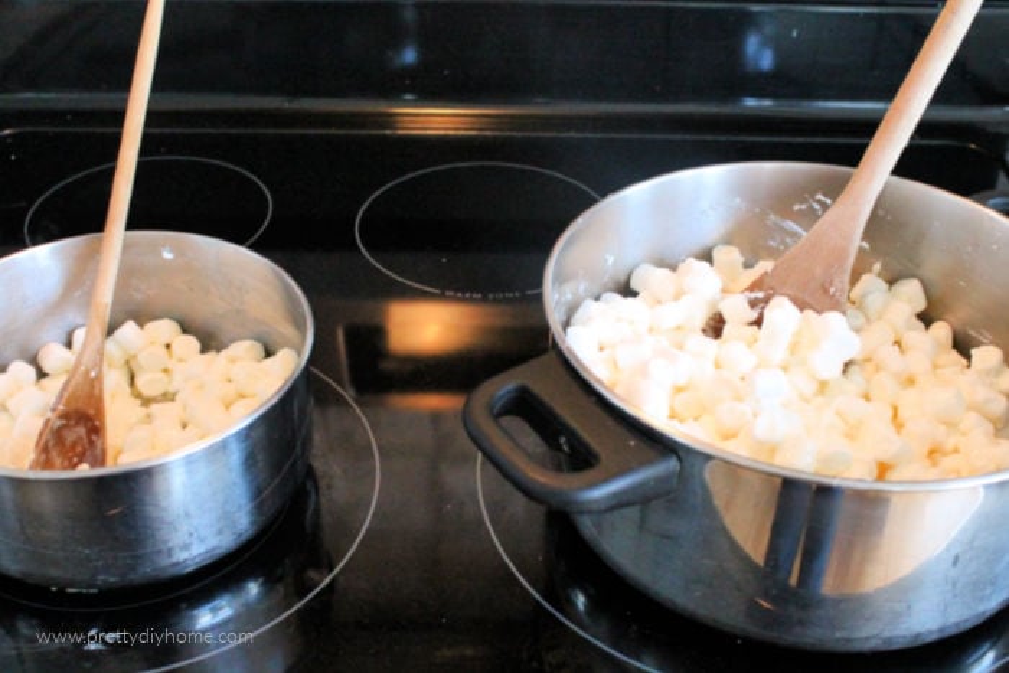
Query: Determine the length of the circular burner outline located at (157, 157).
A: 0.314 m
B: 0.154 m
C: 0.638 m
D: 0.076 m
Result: B
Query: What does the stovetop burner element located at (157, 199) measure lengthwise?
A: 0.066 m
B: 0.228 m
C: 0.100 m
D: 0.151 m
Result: D
